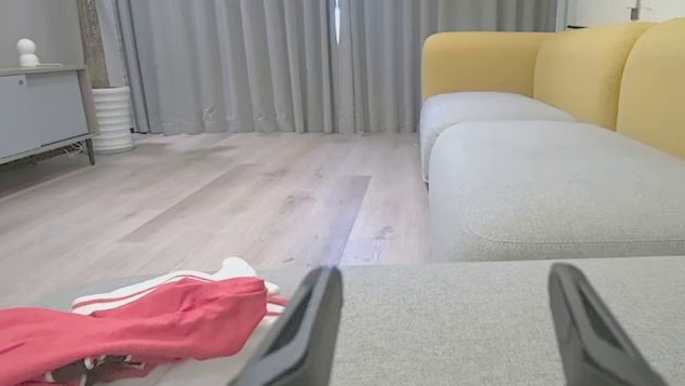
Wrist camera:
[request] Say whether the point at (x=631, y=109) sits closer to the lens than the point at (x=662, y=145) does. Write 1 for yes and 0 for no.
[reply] 0
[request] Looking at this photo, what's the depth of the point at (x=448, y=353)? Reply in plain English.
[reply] From the lens, the point at (x=448, y=353) is about 0.34 metres away.
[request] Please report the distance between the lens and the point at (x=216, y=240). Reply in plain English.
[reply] The depth of the point at (x=216, y=240) is 1.78 metres.
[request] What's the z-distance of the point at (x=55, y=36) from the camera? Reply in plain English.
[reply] In camera coordinates, the point at (x=55, y=36) has a depth of 3.35 metres.
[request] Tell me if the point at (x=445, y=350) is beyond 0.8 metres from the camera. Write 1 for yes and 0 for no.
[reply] 0
